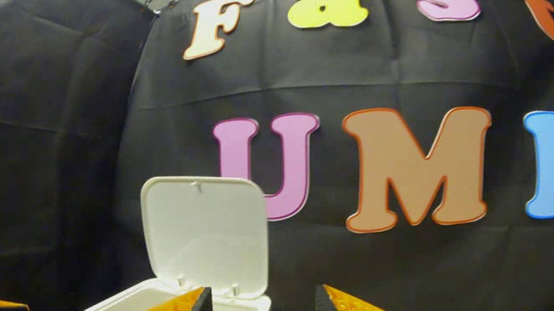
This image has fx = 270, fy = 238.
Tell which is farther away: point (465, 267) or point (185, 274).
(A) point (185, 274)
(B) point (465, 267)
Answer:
B
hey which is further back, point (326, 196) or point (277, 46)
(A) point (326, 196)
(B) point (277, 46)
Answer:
B
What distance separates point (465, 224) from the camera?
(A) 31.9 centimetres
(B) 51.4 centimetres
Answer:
B
